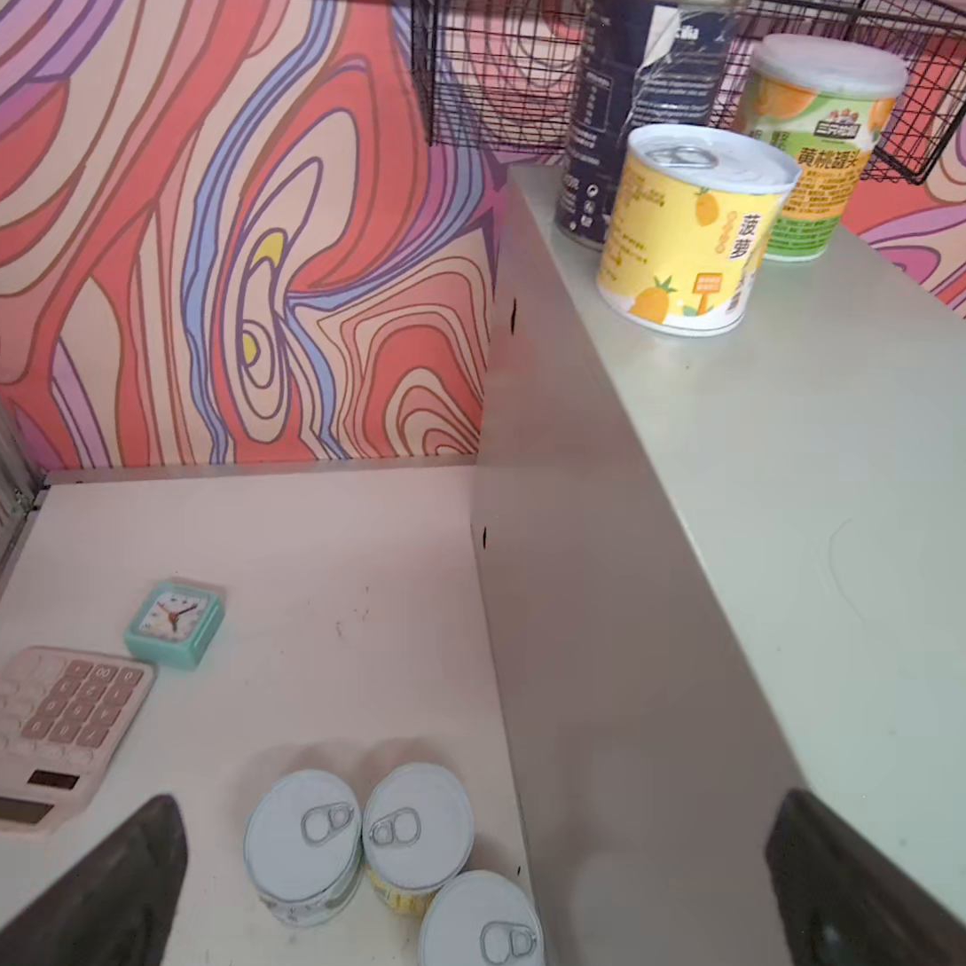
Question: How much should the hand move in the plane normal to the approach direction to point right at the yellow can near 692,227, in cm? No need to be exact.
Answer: Right: 9 cm, then up: 7 cm

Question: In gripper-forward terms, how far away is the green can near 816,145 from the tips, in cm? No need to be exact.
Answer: 28 cm

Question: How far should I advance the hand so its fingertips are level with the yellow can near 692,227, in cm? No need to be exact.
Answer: 21 cm

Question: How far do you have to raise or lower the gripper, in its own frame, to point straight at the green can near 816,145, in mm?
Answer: Up: 99 mm

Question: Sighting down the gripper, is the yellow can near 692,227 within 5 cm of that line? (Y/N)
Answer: N

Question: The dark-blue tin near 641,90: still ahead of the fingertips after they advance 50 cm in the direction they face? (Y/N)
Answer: N

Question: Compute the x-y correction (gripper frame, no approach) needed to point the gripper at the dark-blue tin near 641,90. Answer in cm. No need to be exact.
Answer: Right: 8 cm, then up: 12 cm

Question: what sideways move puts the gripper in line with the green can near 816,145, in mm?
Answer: Right: 179 mm

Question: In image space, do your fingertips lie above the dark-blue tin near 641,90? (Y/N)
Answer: N

